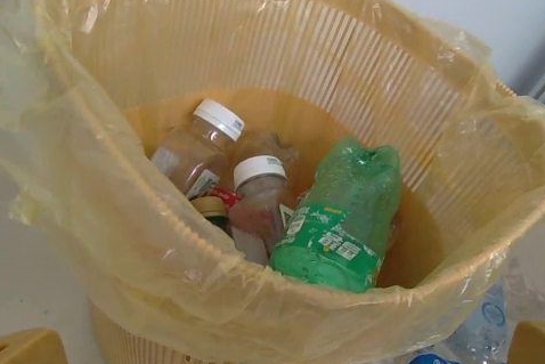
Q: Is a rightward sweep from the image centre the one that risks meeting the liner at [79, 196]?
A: No.
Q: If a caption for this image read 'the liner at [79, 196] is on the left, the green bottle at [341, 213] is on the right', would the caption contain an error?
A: No.
